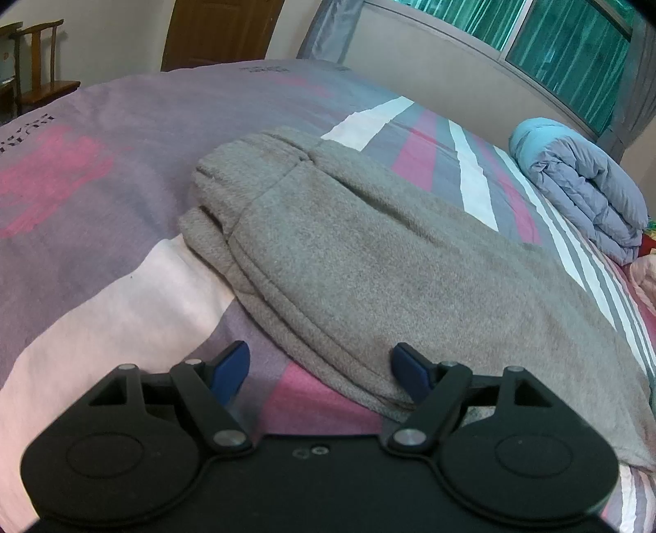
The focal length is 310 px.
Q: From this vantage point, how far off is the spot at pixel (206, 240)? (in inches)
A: That's 5.9 in.
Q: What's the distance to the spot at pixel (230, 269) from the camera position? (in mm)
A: Maybe 145 mm.
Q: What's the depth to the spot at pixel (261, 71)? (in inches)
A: It's roughly 19.1 in from the lens.
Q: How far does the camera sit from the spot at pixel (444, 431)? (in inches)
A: Estimated at 2.6 in.
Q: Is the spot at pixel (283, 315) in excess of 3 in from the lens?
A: yep
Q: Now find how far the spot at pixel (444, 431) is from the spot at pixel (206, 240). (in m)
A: Approximately 0.136 m.
